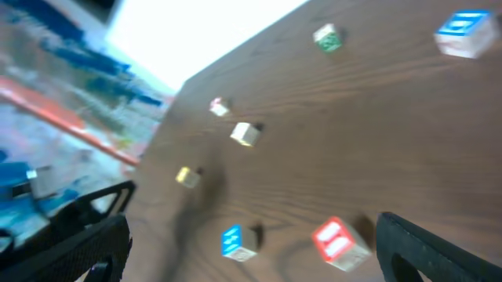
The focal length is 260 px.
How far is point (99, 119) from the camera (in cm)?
112.0
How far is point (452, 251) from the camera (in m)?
0.06
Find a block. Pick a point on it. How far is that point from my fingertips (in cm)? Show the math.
Where the fingertips would meet: at (248, 233), depth ≈ 9.5 cm
Block: at (466, 35), depth ≈ 22.8 cm
Ahead = object depth − fingertip depth = 22.8 − 9.5 = 13.3 cm
Right of the fingertips ≈ 19.7 cm
Down from the fingertips ≈ -12.9 cm
Total distance = √(ahead² + right² + down²) = √(13.3² + 19.7² + (-12.9)²) = 27.0 cm
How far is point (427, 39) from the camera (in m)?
0.29
